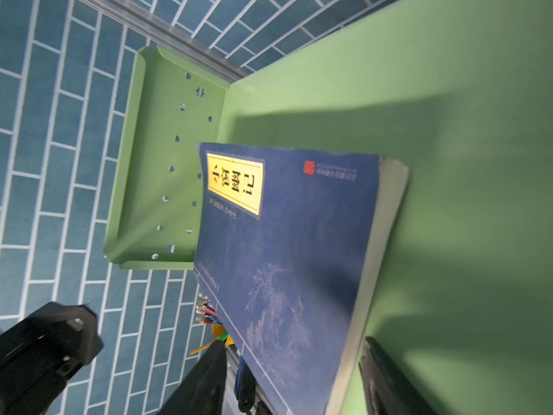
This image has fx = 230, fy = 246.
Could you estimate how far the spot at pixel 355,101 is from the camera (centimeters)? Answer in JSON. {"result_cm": 11.9}
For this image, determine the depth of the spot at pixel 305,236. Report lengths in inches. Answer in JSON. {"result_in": 4.2}
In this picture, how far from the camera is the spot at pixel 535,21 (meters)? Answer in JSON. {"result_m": 0.067}
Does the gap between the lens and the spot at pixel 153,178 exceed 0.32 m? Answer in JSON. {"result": false}
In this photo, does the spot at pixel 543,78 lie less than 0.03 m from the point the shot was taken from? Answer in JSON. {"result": false}
